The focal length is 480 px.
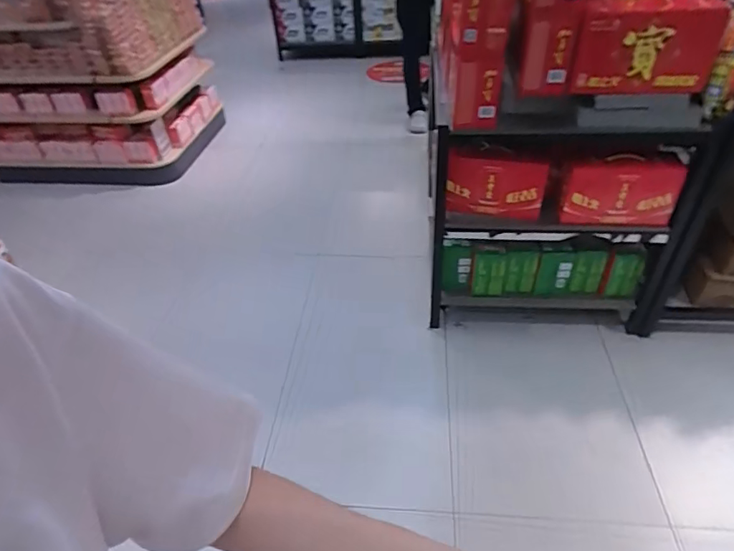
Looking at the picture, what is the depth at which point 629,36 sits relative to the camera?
1133 mm

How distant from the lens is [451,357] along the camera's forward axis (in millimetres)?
1798

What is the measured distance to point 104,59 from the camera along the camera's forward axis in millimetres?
2262

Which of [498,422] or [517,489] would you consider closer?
[517,489]

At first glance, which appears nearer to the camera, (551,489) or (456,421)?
(551,489)

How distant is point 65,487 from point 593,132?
1435 mm

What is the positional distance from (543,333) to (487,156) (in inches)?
28.33

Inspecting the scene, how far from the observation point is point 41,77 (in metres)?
2.336

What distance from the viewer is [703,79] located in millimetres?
1171

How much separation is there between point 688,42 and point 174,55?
233.4 cm

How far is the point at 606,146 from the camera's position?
1.414 m

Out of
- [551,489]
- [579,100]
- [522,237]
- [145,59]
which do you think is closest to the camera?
[579,100]

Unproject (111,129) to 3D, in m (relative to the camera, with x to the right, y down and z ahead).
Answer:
(-1.351, -0.771, 2.559)

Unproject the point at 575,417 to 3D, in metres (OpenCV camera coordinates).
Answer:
(0.676, 0.458, 1.567)

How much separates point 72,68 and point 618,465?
9.032 feet

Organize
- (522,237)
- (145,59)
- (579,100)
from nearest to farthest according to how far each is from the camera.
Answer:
(579,100), (522,237), (145,59)

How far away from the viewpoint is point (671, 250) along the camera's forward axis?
151.0 cm

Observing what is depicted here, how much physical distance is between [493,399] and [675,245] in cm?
76.3

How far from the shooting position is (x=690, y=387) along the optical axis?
5.226 feet

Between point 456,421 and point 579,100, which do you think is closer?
point 579,100

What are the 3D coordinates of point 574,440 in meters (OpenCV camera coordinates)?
(0.652, 0.517, 1.522)

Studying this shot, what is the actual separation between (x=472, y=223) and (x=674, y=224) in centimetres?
59.4

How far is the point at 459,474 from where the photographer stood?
5.192 ft
